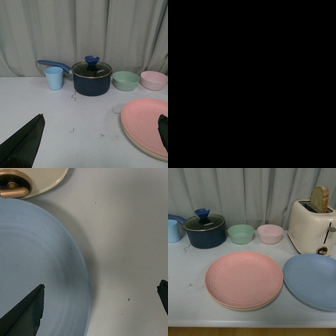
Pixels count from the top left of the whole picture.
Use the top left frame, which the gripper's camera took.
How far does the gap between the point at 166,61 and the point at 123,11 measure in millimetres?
323

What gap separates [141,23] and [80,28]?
0.815 ft

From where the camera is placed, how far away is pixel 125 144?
0.370 m

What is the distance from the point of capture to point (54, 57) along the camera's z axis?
2.077ft

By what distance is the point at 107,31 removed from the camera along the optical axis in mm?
561

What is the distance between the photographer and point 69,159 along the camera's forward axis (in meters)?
0.339

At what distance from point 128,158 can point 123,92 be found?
30.8 centimetres

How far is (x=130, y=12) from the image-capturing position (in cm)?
52.2

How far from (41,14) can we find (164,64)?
591 mm

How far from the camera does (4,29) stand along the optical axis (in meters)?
0.566

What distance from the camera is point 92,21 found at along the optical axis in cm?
54.5

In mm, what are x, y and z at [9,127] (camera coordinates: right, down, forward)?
(-232, 135, 432)

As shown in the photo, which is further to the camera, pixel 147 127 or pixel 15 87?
pixel 15 87

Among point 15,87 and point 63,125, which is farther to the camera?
point 15,87

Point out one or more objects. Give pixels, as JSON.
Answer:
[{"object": "pink plate", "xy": [156, 122]}]

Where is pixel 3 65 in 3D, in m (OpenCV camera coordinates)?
(-0.382, -0.087, 0.661)

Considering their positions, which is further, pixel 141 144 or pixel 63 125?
pixel 63 125

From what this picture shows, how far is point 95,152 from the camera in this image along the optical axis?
1.164ft
